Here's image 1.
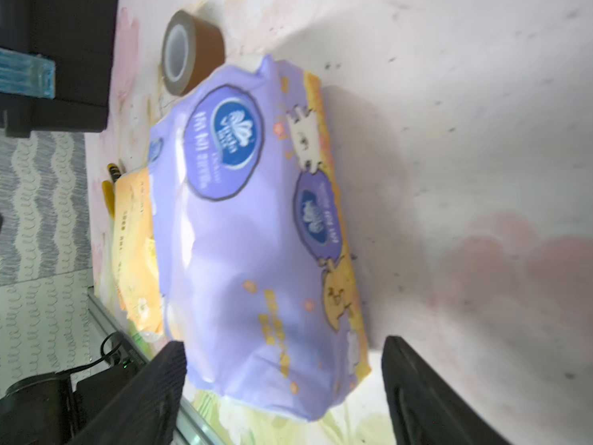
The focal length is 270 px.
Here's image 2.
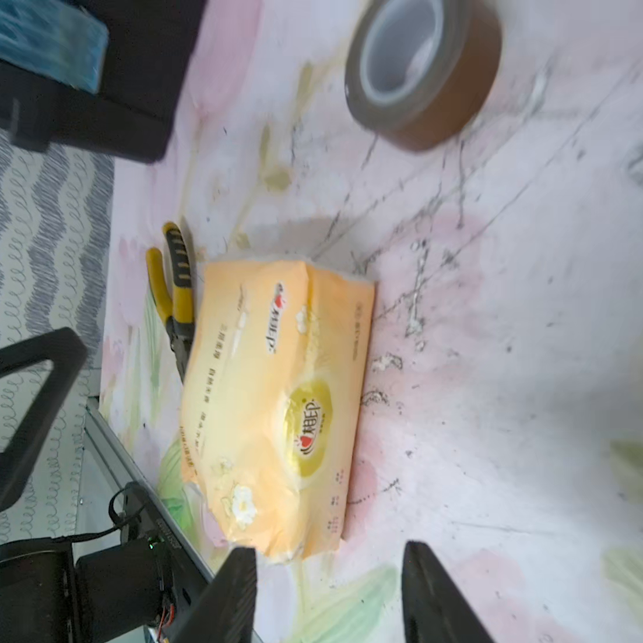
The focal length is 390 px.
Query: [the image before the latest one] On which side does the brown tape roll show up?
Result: Left.
